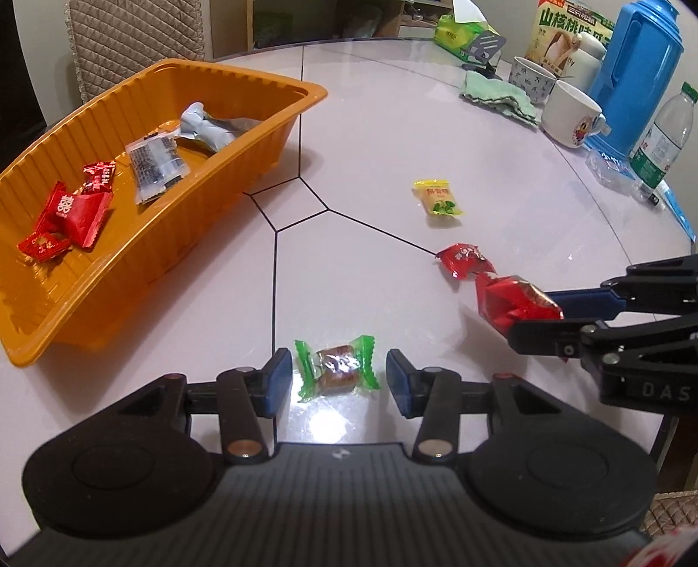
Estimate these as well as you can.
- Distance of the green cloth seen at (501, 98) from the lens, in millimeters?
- The green cloth seen at (501, 98) sits about 373 mm away.
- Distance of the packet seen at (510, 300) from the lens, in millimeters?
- The packet seen at (510, 300) sits about 149 mm away.
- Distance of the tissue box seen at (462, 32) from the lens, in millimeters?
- The tissue box seen at (462, 32) sits about 500 mm away.
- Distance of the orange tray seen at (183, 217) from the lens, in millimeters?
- The orange tray seen at (183, 217) sits about 176 mm away.
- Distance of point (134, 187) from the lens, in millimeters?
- Point (134, 187) sits about 232 mm away.
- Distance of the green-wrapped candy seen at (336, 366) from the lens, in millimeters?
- The green-wrapped candy seen at (336, 366) sits about 161 mm away.
